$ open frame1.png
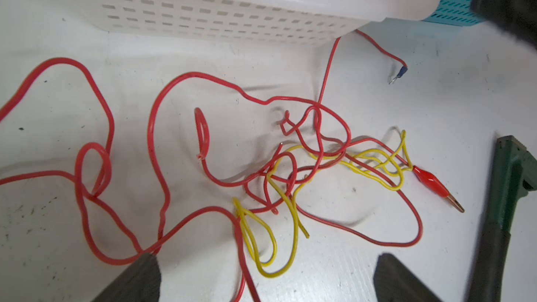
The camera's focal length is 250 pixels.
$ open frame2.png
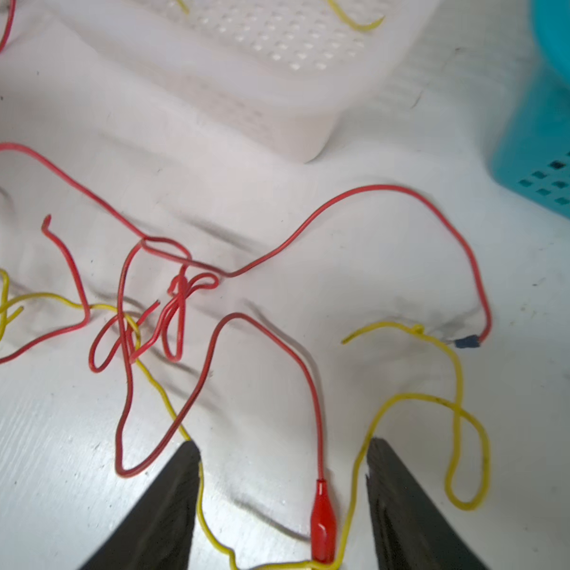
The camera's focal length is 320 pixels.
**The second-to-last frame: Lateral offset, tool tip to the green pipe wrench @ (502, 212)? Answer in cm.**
Should be 26.5 centimeters to the right.

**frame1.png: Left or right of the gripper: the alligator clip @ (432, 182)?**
From what I can see, right.

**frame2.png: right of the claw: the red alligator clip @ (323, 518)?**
Yes.

